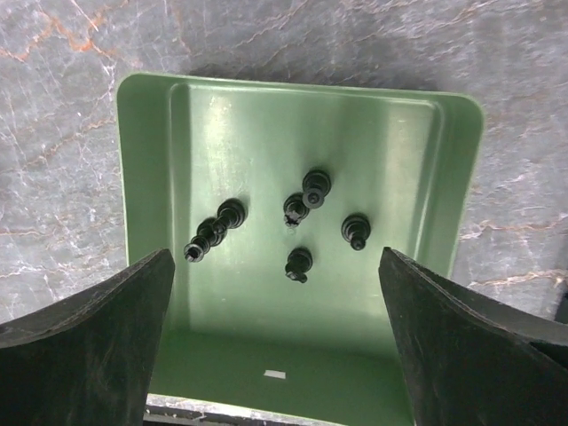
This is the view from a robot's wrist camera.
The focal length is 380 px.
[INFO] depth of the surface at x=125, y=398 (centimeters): 10.4
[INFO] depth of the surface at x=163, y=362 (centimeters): 27.6
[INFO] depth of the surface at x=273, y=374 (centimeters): 26.8
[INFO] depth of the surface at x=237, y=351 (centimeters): 29.0
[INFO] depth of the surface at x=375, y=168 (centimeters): 24.6
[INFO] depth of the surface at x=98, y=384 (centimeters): 8.8
